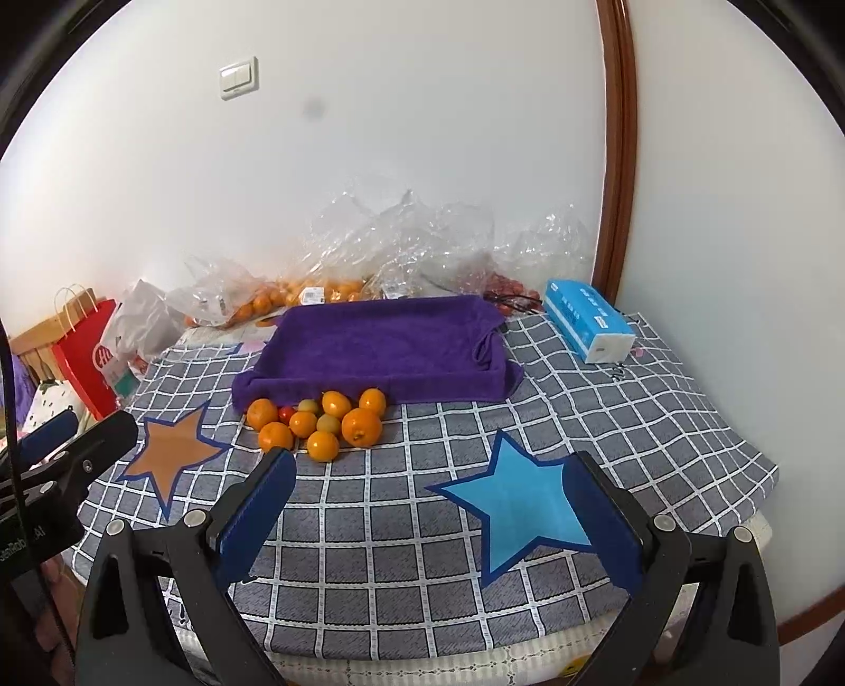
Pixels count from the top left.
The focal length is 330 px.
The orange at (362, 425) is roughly 0.04 meters across.
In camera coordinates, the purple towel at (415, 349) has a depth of 0.48 meters.
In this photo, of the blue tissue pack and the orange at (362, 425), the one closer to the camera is the orange.
